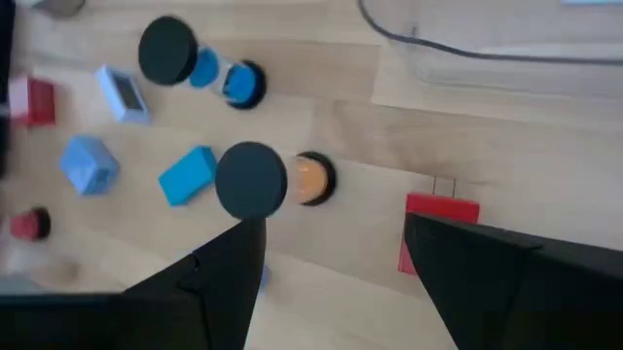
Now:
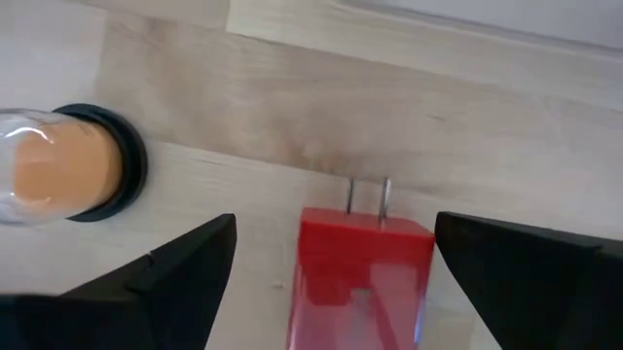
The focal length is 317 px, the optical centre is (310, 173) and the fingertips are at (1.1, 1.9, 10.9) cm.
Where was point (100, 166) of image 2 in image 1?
[320, 177]
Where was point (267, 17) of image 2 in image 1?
[390, 95]
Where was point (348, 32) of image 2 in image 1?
[433, 98]
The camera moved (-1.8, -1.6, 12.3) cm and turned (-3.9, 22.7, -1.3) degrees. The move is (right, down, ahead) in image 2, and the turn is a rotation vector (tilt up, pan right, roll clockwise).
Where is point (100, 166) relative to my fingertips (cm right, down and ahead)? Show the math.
Same point in image 1: (320, 177)
Lens distortion: small
Corrected for the turn = (320, 177) rotated by (3.9, -22.7, 1.3) degrees = (189, 153)
Shift in x = 189 - 100 = 89 px
Pixels from centre = 189 - 310 = -121 px
Depth = (focal length * move right - pixels from centre * move ahead) / shift = (317 * (-1.8) - (-121) * 12.3) / 89 = (-570.6 - (-1488.3)) / 89 = 917.7 / 89 = 10.3 cm
Right of the camera = (x - centre x) * depth / focal length = (100 - 310) * 10.3 / 317 = -6.8 cm
Down from the camera = (y - centre y) * depth / focal length = (166 - 173) * 10.3 / 317 = -0.2 cm
From the fingertips = (right, down, depth) - fingertips = (-6.8, -0.2, 10.3) - (1.1, 1.9, 10.9) = (-7.9, -2.1, -0.6) cm
Would the fingertips close on that exact spot? no
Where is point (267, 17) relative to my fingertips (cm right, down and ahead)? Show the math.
Same point in image 1: (390, 95)
Lens distortion: small
Corrected for the turn = (390, 95) rotated by (3.9, -22.7, 1.3) degrees = (265, 74)
Shift in y = 74 - 17 = 57 px
Pixels from centre = 74 - 173 = -99 px
Depth = (focal length * move down - pixels from centre * move ahead) / shift = (317 * (-1.6) - (-99) * 12.3) / 57 = (-507.2 - (-1217.7)) / 57 = 710.5 / 57 = 12.5 cm
Right of the camera = (x - centre x) * depth / focal length = (267 - 310) * 12.5 / 317 = -1.7 cm
Down from the camera = (y - centre y) * depth / focal length = (17 - 173) * 12.5 / 317 = -6.2 cm
From the fingertips = (right, down, depth) - fingertips = (-1.7, -6.2, 12.5) - (1.1, 1.9, 10.9) = (-2.8, -8.1, 1.6) cm
Would the fingertips close on that exact spot? no
